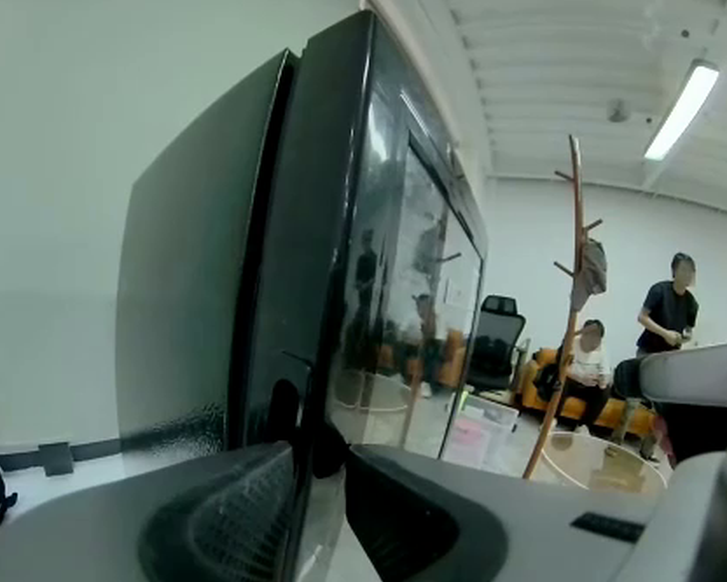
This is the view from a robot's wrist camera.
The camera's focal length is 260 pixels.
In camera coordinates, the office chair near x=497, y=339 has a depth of 2472 mm.
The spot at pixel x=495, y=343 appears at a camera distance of 2474 mm.
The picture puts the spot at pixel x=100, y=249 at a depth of 386 mm.
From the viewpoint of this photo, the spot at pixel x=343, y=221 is 95 mm away.
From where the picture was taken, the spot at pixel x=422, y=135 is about 134 mm away.
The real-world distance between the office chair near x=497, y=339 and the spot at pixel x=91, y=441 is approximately 2865 mm.
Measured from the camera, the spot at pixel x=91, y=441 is 363 mm away.
